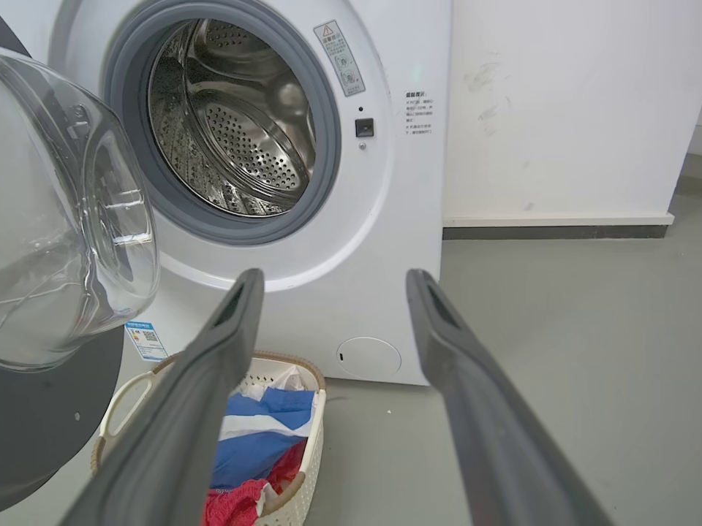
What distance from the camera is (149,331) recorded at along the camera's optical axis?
691mm

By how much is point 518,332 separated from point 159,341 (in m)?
0.751

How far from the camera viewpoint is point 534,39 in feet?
2.772

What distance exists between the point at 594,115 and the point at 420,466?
91.1cm

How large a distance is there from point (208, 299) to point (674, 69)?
3.721 feet

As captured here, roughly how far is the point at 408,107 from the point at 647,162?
0.891 metres

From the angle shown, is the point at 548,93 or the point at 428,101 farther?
the point at 548,93

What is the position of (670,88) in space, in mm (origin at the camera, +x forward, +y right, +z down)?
(850, 751, -410)

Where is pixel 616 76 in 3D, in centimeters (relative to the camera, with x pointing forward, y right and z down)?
(85.6, 62.3, -44.0)

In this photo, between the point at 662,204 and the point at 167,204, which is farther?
the point at 662,204

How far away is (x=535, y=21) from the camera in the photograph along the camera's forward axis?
0.825 m

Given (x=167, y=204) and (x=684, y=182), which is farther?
(x=684, y=182)

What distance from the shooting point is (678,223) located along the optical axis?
111.1cm

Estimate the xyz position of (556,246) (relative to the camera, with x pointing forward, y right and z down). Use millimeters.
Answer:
(1060, 587, -47)

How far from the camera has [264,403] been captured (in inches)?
21.35

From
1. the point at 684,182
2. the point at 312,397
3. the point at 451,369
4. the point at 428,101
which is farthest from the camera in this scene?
the point at 684,182

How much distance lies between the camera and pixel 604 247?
1.038 meters

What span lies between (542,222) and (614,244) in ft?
0.671

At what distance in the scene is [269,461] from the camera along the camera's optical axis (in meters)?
0.494

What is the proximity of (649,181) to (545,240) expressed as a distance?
0.290 metres

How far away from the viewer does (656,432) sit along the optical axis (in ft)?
1.898

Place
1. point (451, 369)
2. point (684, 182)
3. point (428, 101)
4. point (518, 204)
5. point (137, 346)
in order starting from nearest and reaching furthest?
point (451, 369)
point (428, 101)
point (137, 346)
point (518, 204)
point (684, 182)

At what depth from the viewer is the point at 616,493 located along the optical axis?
0.510 meters
